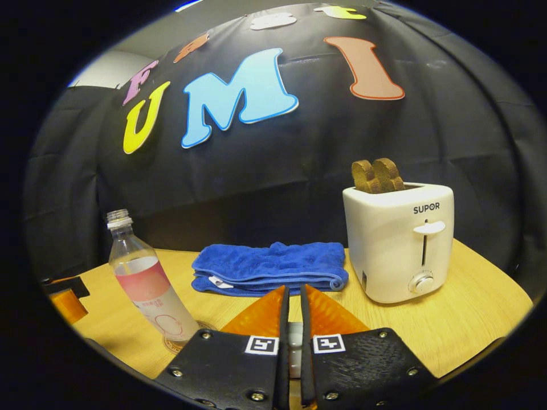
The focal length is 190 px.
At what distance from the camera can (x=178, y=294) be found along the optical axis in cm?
29.4

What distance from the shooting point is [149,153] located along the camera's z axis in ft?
1.72

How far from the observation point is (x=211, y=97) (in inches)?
17.01

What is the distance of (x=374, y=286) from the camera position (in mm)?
184

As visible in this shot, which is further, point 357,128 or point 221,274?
point 357,128

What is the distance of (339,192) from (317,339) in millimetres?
368

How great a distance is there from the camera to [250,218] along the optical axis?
456mm

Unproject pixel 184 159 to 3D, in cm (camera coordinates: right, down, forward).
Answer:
(-26.7, -15.4, 48.3)

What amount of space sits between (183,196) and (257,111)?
0.34 meters

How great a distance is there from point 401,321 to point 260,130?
49.2cm

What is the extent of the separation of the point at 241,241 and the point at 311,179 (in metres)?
0.26

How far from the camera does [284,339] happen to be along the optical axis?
0.219ft

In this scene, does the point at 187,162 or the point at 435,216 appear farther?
the point at 187,162

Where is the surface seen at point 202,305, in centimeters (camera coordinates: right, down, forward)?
(-12.8, 19.4, 25.3)

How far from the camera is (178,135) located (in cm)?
48.1

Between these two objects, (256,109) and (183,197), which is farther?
(183,197)

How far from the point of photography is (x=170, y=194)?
1.705 ft

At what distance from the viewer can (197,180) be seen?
0.48 metres

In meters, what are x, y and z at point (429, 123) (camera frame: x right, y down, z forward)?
(0.392, -0.246, 0.291)

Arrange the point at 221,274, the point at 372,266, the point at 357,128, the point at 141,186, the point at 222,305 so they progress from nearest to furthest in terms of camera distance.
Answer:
the point at 372,266, the point at 222,305, the point at 221,274, the point at 357,128, the point at 141,186

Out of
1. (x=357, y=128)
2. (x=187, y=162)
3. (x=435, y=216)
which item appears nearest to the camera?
(x=435, y=216)

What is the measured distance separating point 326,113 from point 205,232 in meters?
0.49

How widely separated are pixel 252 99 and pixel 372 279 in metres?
0.50
